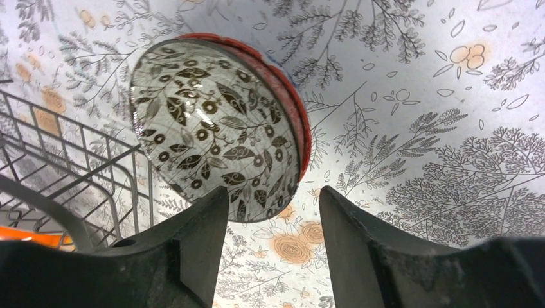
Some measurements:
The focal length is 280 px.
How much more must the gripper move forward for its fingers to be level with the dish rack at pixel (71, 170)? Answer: About 135 mm, forward only.
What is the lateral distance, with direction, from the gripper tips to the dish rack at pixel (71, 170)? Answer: Approximately 265 mm to the left.
